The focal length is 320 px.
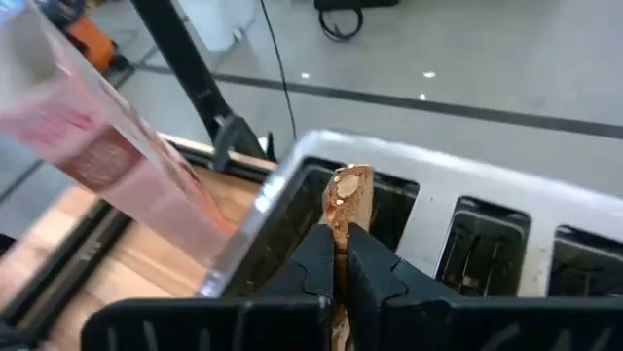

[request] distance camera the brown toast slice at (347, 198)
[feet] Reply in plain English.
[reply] Along the camera's viewing axis, the brown toast slice at (347, 198) is 0.4 feet out.
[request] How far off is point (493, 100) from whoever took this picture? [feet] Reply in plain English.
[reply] Looking through the camera, point (493, 100) is about 4.9 feet away.
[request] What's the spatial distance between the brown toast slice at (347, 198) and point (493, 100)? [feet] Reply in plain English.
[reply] The actual distance between the brown toast slice at (347, 198) and point (493, 100) is close to 5.5 feet.
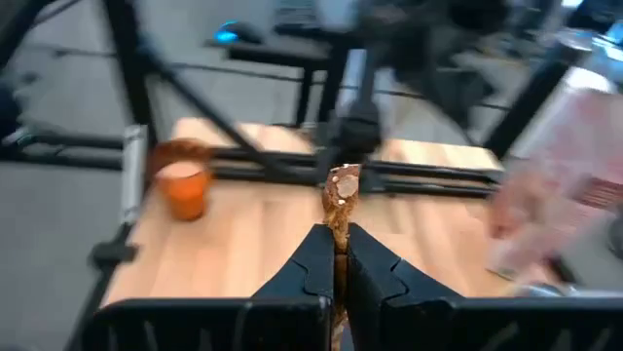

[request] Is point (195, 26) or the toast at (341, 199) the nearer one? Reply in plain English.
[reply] From the camera's viewpoint, the closer of point (195, 26) and the toast at (341, 199) is the toast at (341, 199).
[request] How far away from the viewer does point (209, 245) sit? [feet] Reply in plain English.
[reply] The image puts point (209, 245) at a depth of 1.6 feet.
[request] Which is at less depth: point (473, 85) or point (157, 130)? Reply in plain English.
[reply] When point (473, 85) and point (157, 130) are compared by distance to the camera, the closer is point (473, 85).
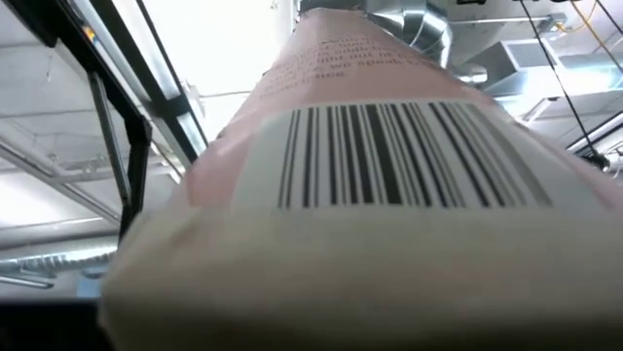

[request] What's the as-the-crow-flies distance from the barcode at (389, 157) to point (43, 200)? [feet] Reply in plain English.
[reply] Straight-line distance, the barcode at (389, 157) to point (43, 200): 14.9 feet.
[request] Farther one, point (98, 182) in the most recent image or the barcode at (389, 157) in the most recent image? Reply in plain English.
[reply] As for point (98, 182) in the most recent image and the barcode at (389, 157) in the most recent image, the farther away is point (98, 182) in the most recent image.
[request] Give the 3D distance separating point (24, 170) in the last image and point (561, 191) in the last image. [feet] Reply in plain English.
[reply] The straight-line distance between point (24, 170) in the last image and point (561, 191) in the last image is 11.7 feet.
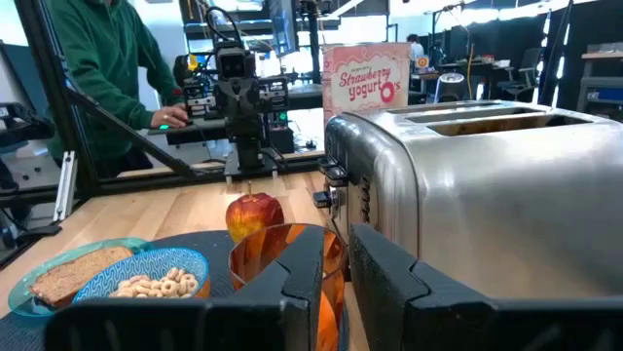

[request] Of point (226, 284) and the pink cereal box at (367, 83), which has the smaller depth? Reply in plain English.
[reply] From the camera's viewpoint, the closer of point (226, 284) and the pink cereal box at (367, 83) is point (226, 284).
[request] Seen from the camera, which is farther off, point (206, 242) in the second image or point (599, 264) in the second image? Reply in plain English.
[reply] Of the two, point (206, 242) in the second image and point (599, 264) in the second image, the farther is point (599, 264) in the second image.
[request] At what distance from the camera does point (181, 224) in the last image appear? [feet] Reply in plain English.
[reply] The camera is separated from point (181, 224) in the last image by 1.8 feet.
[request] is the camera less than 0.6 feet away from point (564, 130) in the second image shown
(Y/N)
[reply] N.
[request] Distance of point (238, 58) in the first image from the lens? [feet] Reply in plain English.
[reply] From the look of it, point (238, 58) in the first image is 7.4 feet from the camera.
